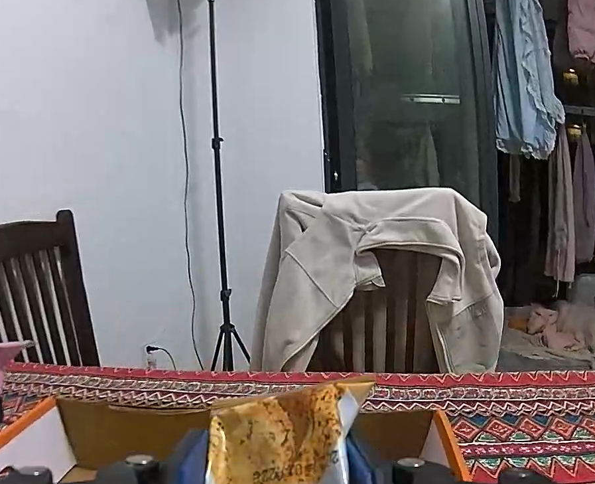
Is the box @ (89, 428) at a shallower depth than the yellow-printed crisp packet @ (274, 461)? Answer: No
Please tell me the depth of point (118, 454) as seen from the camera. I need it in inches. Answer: 14.8 inches
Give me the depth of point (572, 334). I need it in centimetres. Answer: 291.8 centimetres
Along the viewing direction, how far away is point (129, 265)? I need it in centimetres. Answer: 144.8 centimetres
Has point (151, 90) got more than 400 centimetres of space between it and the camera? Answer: No
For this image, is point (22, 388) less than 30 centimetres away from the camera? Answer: No
